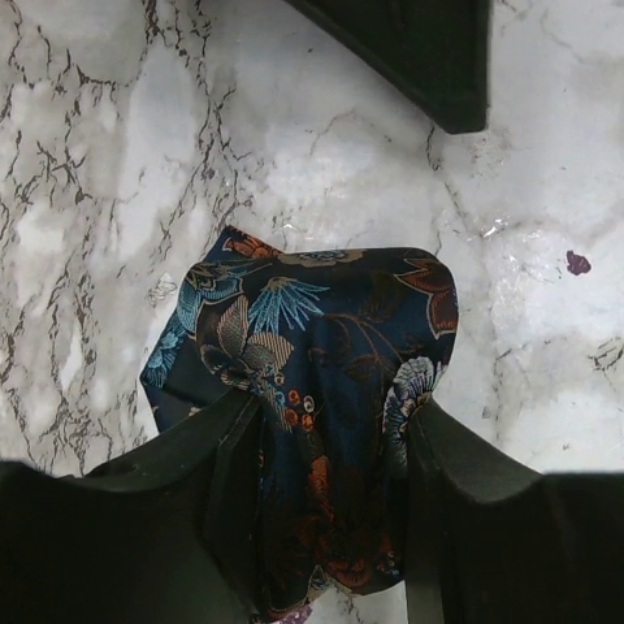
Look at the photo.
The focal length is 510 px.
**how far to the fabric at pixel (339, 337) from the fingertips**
5.4 cm

